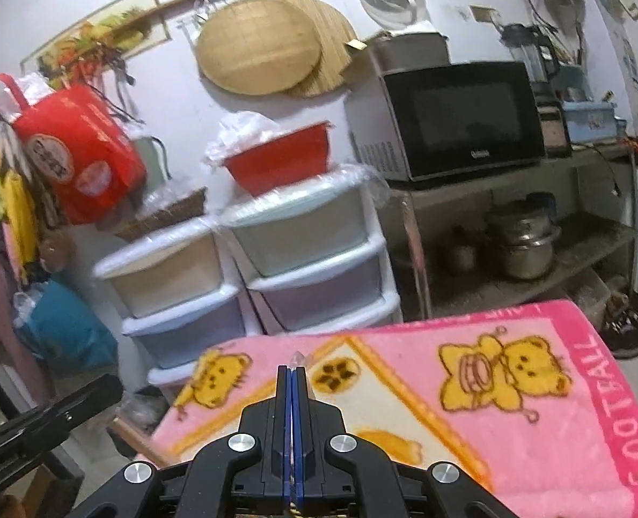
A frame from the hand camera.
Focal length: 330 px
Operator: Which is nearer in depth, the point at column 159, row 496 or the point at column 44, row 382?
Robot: point at column 159, row 496
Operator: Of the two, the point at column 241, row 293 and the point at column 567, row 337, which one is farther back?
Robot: point at column 241, row 293
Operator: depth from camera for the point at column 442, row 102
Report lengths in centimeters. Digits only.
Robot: 65.3
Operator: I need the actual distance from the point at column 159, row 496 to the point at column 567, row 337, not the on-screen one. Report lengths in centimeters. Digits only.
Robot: 59.9
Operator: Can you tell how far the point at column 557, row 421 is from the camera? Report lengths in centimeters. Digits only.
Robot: 30.2
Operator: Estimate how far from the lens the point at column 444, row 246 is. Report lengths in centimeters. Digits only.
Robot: 104.2
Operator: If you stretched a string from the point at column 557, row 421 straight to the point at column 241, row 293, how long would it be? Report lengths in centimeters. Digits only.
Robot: 72.3
